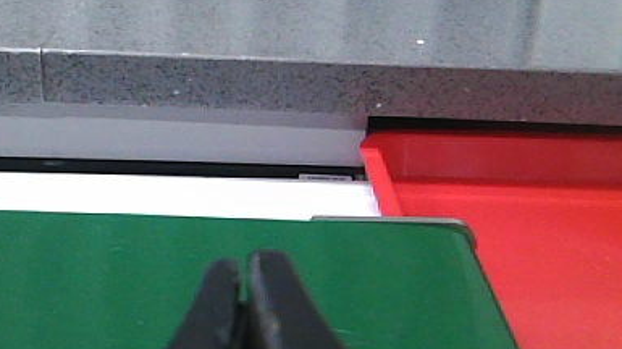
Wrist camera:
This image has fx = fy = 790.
- If the belt at <54, 330> were moved to the right, would it end up farther from the gripper? Return a boolean.
= False
- Looking at this photo, which direction (right or left) should the gripper shift to avoid the red tray at <603, 249>?
= left
- Which way does the red tray at <603, 249> need to move relative to the camera to reach the belt at <54, 330>, farther or closer?
= closer
